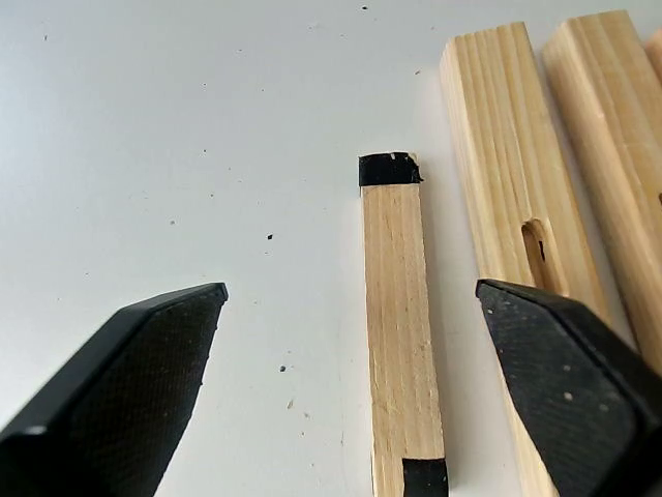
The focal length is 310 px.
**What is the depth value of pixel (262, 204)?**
6.3 in

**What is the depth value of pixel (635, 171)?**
5.0 in

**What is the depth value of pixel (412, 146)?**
6.4 in

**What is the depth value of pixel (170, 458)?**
2.8 in

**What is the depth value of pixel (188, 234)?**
6.2 in

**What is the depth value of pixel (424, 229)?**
5.9 in

